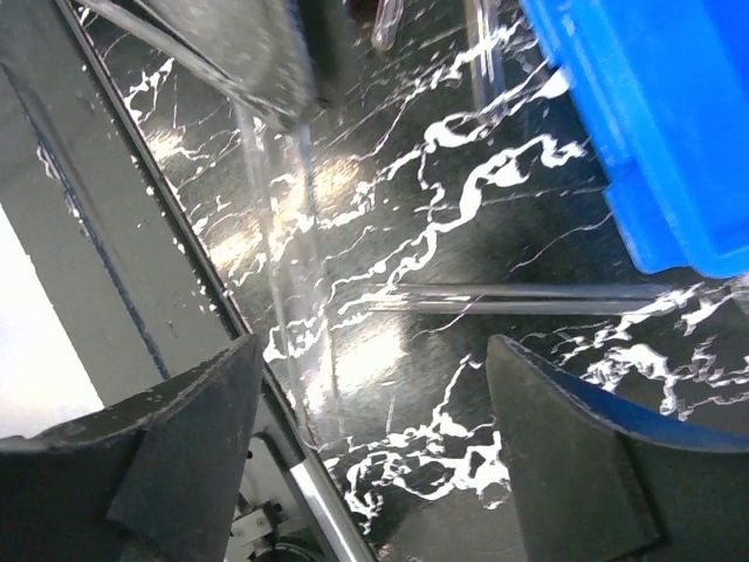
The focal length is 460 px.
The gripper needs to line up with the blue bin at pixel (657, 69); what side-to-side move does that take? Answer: Right 6.4 in
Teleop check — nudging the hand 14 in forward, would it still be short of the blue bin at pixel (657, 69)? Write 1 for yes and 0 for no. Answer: 0
